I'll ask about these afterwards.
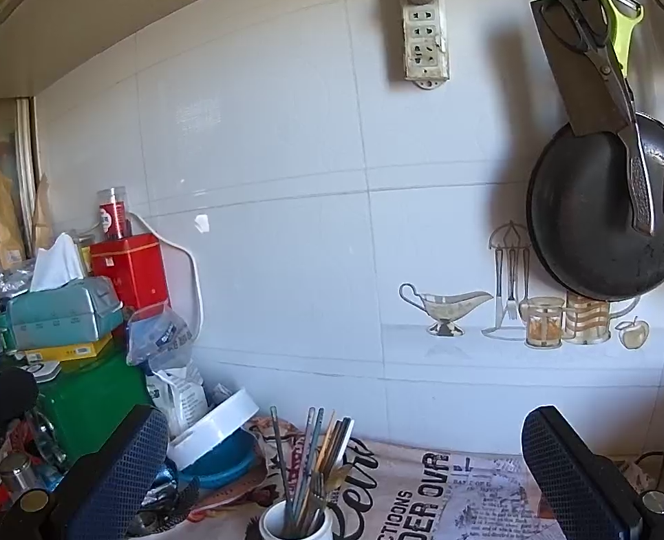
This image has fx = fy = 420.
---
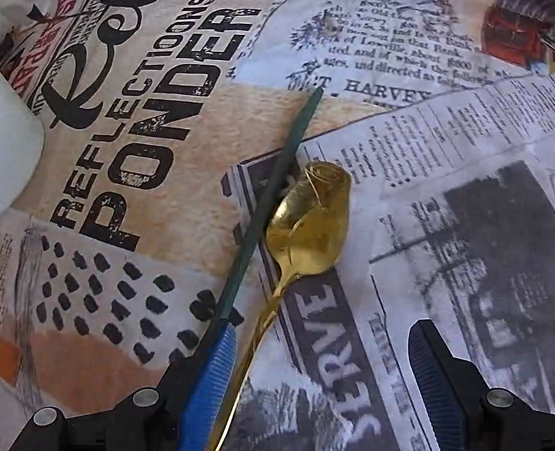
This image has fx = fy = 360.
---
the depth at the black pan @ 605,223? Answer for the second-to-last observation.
0.403 meters
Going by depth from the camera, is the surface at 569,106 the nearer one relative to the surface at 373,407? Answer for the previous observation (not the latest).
Yes
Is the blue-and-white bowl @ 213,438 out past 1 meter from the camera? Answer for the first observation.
No
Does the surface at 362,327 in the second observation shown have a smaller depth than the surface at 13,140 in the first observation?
Yes
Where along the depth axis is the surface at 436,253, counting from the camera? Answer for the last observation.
0.139 meters
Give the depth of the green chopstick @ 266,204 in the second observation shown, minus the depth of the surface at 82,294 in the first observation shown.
-0.462 meters
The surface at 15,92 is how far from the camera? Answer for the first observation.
0.768 meters
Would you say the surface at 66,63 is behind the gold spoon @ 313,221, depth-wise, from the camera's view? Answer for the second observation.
Yes
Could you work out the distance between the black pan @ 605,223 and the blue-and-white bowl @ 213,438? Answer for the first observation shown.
0.608 meters
